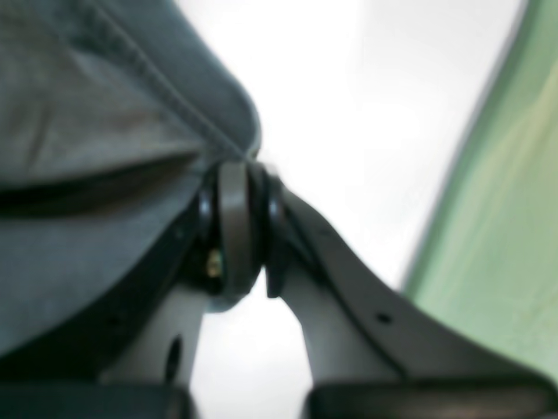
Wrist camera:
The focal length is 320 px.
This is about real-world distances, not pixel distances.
Euclidean distance the spot at (x=528, y=59) to the spot at (x=50, y=188): 27.7cm
camera-to-spot at (x=494, y=310) distance: 25.5cm
range to the shirt @ (x=26, y=175): 11.7cm
the shirt @ (x=26, y=175) to the spot at (x=494, y=310) dist: 31.0cm
closer: the spot at (x=74, y=178) or the spot at (x=444, y=187): The spot at (x=74, y=178)
the spot at (x=3, y=163) camera depth: 11.4cm
distance camera to the spot at (x=469, y=233): 22.4cm
closer to camera (the spot at (x=528, y=59) vs the spot at (x=50, y=188)): The spot at (x=50, y=188)
